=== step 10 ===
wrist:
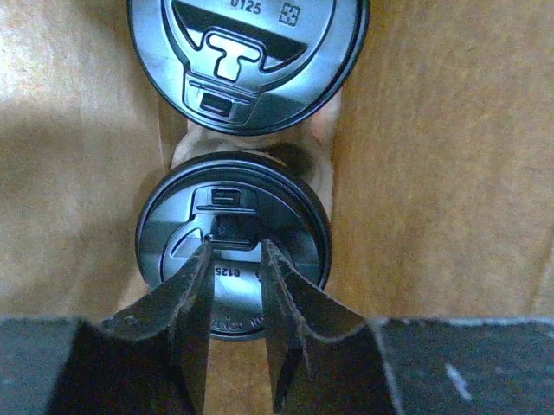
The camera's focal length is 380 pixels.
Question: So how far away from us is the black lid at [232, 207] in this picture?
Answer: 17.8 cm

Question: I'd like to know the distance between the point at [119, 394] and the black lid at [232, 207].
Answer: 13.7 cm

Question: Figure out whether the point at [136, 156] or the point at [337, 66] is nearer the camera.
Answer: the point at [337, 66]

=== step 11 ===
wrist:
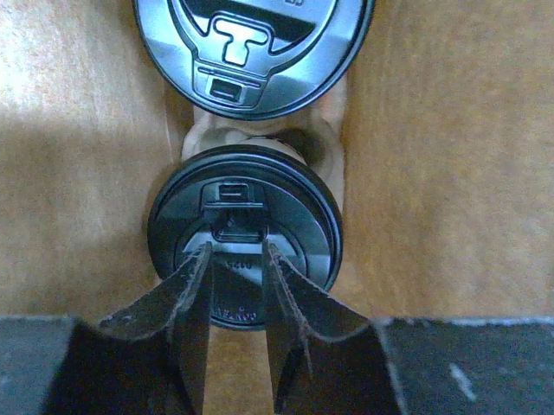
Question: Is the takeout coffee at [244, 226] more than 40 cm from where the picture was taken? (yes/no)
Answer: no

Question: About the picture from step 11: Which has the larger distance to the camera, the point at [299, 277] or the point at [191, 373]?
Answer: the point at [299, 277]

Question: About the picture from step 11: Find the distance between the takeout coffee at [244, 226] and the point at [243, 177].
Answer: 2.4 cm

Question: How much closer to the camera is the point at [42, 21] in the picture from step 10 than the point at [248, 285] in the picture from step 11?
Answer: 7.2 cm

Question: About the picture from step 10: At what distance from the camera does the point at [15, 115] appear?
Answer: 10.9 cm

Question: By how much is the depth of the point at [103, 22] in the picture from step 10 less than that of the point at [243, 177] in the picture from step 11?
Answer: 3.4 cm

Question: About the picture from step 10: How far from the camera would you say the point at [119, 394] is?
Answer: 4.3 cm

